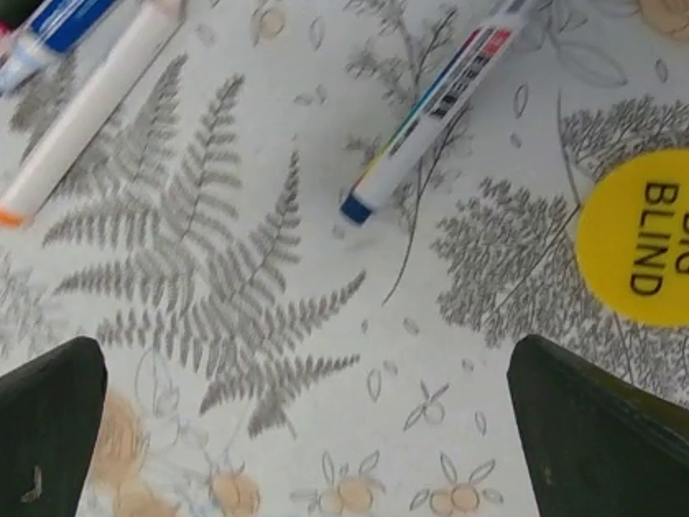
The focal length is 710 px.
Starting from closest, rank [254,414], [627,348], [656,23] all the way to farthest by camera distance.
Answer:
[656,23] < [627,348] < [254,414]

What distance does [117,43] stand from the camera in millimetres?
211

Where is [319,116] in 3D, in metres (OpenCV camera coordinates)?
(-0.008, -0.043, 0.216)

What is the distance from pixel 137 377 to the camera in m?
0.249

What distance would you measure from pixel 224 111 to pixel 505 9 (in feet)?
0.290

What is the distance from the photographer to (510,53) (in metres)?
0.203

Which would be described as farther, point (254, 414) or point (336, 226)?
point (254, 414)

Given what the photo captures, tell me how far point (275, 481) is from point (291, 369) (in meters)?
0.043

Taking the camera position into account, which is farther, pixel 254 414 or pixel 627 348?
pixel 254 414

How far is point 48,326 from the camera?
252mm

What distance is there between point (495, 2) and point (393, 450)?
0.142 m

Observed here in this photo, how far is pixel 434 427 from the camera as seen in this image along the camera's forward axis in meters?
0.232

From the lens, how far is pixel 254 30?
0.703 feet

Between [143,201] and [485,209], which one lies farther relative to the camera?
[143,201]

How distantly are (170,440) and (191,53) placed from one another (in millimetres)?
134

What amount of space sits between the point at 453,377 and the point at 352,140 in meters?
0.081

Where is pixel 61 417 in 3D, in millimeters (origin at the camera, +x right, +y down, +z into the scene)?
(-50, 28, 122)

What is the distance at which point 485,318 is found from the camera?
0.221 metres

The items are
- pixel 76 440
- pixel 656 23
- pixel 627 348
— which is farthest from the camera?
pixel 627 348

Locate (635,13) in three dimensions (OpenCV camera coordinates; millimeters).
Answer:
(78, -66, 195)

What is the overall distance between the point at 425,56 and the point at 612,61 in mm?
51

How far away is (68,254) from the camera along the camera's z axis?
24.4 cm

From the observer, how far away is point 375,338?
22.9cm
